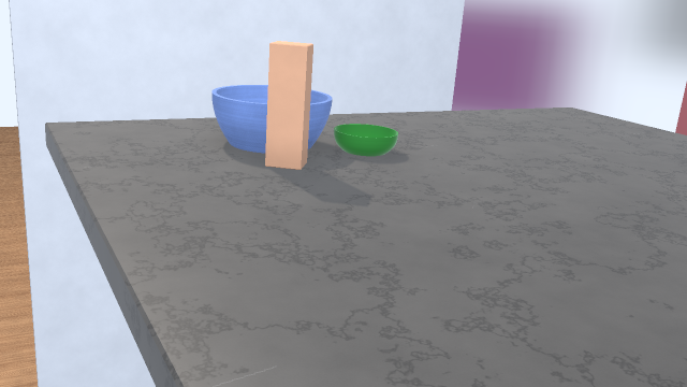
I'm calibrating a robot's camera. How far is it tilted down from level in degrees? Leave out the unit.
17
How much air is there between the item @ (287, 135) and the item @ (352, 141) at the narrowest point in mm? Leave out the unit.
59
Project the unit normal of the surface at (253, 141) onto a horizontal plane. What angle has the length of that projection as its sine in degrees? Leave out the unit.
62
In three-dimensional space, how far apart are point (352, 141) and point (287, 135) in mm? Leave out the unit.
97
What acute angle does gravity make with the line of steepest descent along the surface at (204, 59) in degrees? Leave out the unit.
0
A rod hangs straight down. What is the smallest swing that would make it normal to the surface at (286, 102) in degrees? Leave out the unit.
90
